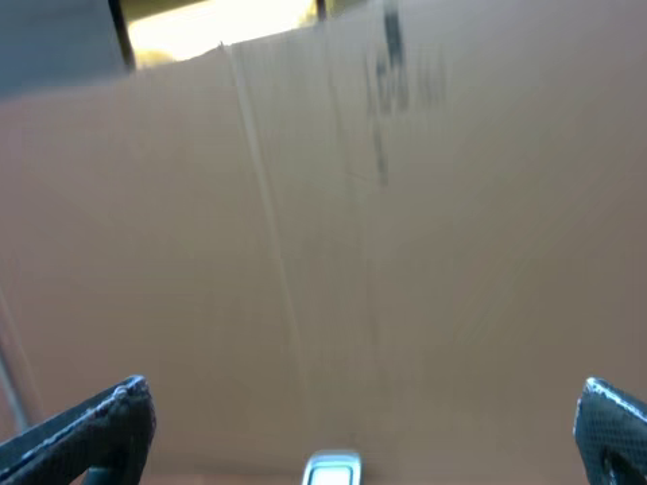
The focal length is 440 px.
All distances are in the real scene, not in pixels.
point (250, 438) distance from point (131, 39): 73.8 centimeters
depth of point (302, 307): 72.4 centimeters
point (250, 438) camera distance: 84.5 centimeters
